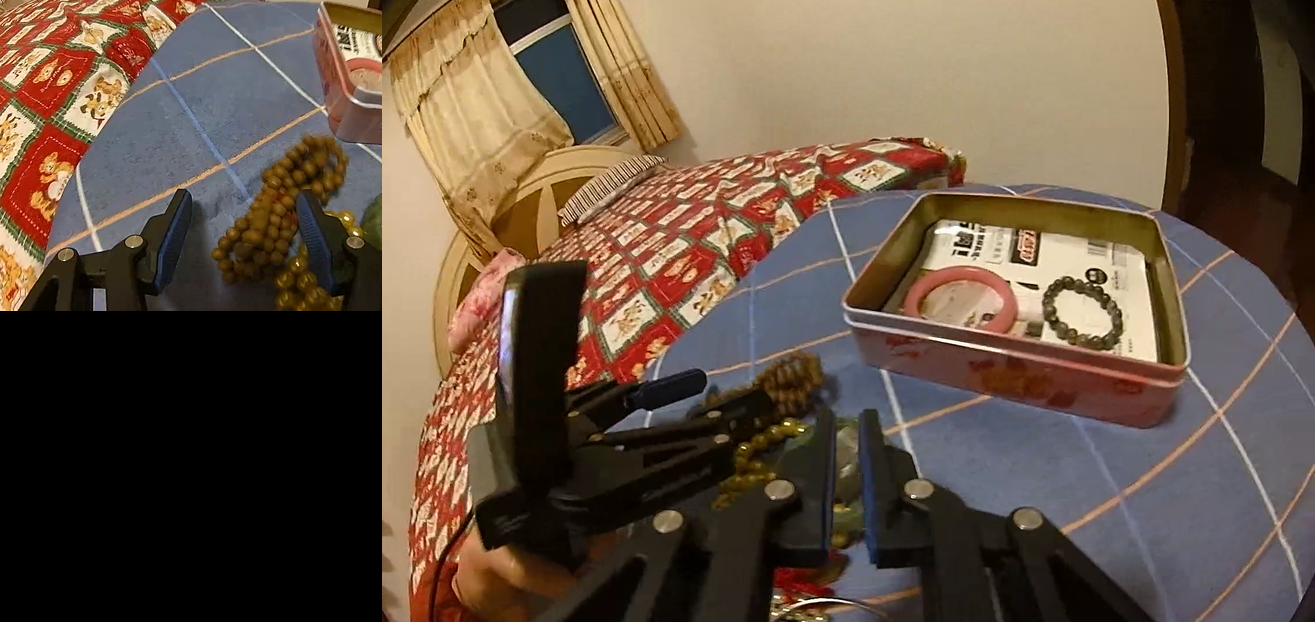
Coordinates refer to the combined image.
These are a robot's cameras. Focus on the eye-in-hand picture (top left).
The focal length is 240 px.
The camera sees the spot at pixel (365, 245) at a depth of 0.063 m.
From where the picture was taken, the spot at pixel (337, 97) is about 0.139 m away.
The spot at pixel (130, 172) lies at roughly 0.153 m from the camera.
